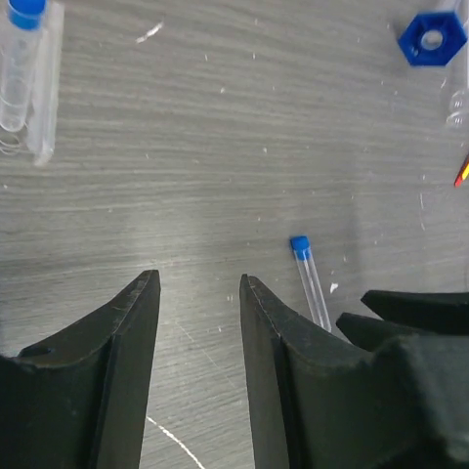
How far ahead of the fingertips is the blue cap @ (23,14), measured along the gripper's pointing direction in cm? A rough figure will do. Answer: 7 cm
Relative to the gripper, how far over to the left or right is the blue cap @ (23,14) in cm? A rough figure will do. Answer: left: 6 cm
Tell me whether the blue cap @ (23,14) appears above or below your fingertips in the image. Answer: above
